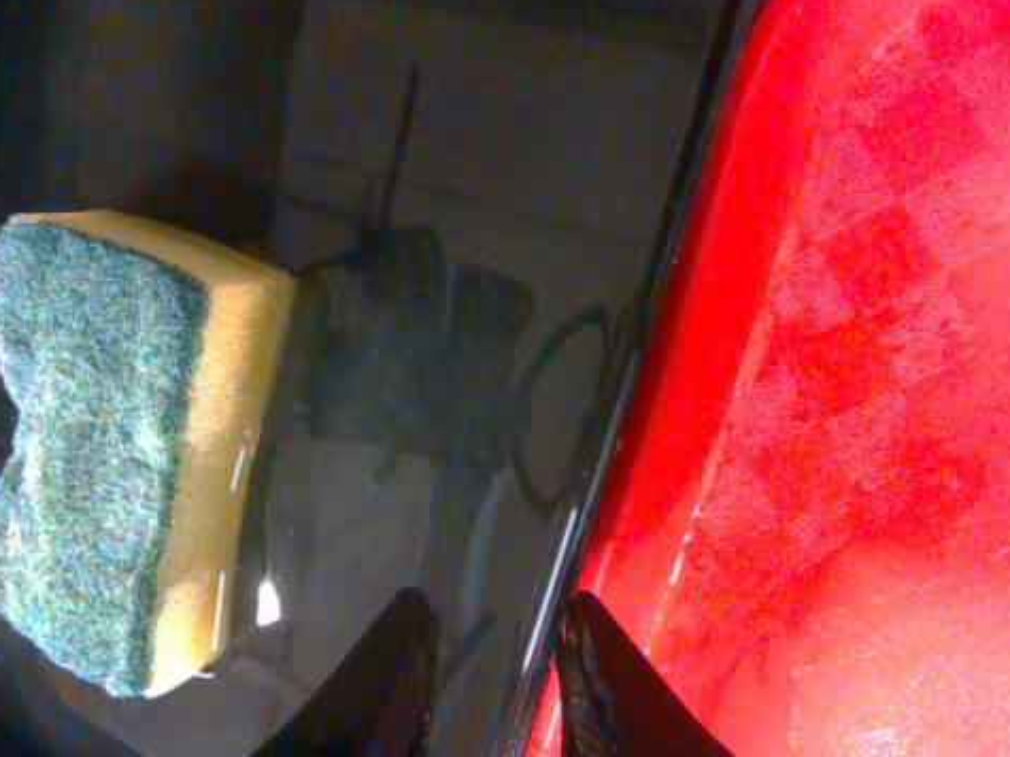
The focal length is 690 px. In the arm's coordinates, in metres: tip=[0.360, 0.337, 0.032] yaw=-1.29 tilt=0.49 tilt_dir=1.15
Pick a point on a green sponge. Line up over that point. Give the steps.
Green sponge: pixel (98, 311)
Where the gripper would land: (566, 536)
Error right in the image ≈ -0.083 m
Error up in the image ≈ 0.042 m
Image right, in the arm's axes = (cos(yaw), sin(yaw)) = (cos(-1.29), sin(-1.29)) = (0.277, -0.961)
Image up, in the arm's axes = (-sin(yaw), cos(yaw)) = (0.961, 0.277)
Move = error right * image right + error up * image up = -0.083 * (0.277, -0.961) + 0.042 * (0.961, 0.277) = (0.017, 0.091) m
New position = tip + move = (0.360, 0.337) + (0.017, 0.091) = (0.377, 0.428) m
Distance to move = sqrt(0.017^2 + 0.091^2) = 0.093 m
Lined up before the move (within 0.02 m)? 0.093 >= 0.02, so no
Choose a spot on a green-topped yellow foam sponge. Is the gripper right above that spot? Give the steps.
Green-topped yellow foam sponge: pixel (141, 317)
Where the gripper would land: (566, 536)
Error right in the image ≈ -0.073 m
Error up in the image ≈ 0.041 m
Image right, in the arm's axes = (cos(yaw), sin(yaw)) = (cos(-1.29), sin(-1.29)) = (0.277, -0.961)
Image up, in the arm's axes = (-sin(yaw), cos(yaw)) = (0.961, 0.277)
Move = error right * image right + error up * image up = -0.073 * (0.277, -0.961) + 0.041 * (0.961, 0.277) = (0.019, 0.082) m
New position = tip + move = (0.360, 0.337) + (0.019, 0.082) = (0.379, 0.419) m
Distance to move = sqrt(0.019^2 + 0.082^2) = 0.084 m
Lined up (within 0.02 m)? 0.084 >= 0.02, so no
